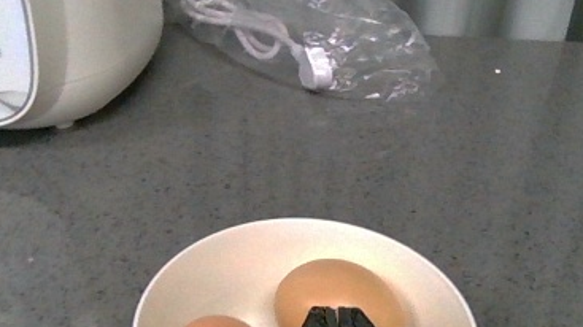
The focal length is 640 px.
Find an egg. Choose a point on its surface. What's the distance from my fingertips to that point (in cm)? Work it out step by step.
Where the fingertips would meet: at (319, 326), depth ≈ 10.0 cm
Egg: at (329, 283), depth ≈ 24.0 cm
Ahead = object depth - fingertip depth = 24.0 - 10.0 = 14.0 cm
Right of the fingertips ≈ 1.5 cm
Down from the fingertips ≈ 1.5 cm
Total distance = √(ahead² + right² + down²) = √(14.0² + 1.5² + 1.5²) = 14.2 cm
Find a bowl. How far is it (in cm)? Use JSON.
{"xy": [227, 275], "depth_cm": 25.7}
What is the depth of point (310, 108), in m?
0.471
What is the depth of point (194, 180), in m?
0.381
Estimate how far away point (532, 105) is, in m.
0.485
